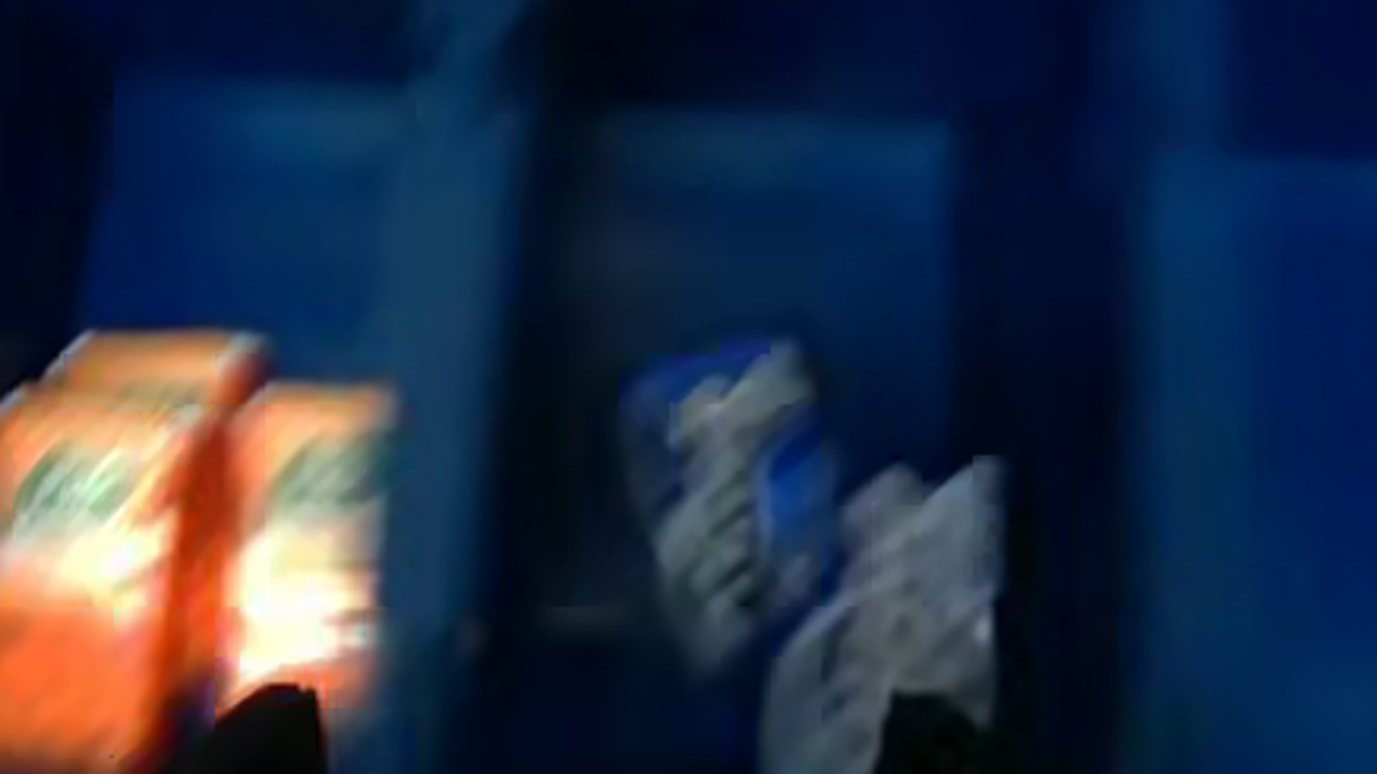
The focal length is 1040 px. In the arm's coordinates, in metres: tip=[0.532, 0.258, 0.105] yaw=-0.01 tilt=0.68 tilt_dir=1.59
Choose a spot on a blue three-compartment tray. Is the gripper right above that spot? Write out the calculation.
Blue three-compartment tray: at (510, 112)
Where the gripper would land: (630, 632)
Offset right in the picture: about -0.018 m
Offset up in the picture: about 0.074 m
Picture right, in the arm's axes = (cos(yaw), sin(yaw)) = (cos(-0.01), sin(-0.01)) = (1.000, -0.010)
Picture up, in the arm's axes = (-sin(yaw), cos(yaw)) = (0.010, 1.000)
Move = offset right * picture right + offset up * picture up = -0.018 * (1.000, -0.010) + 0.074 * (0.010, 1.000) = (-0.017, 0.074) m
Target = tip + move = (0.532, 0.258) + (-0.017, 0.074) = (0.515, 0.332) m
Distance to move = sqrt((-0.017)^2 + 0.074^2) = 0.076 m
Lined up (within 0.02 m)? 0.076 >= 0.02, so no
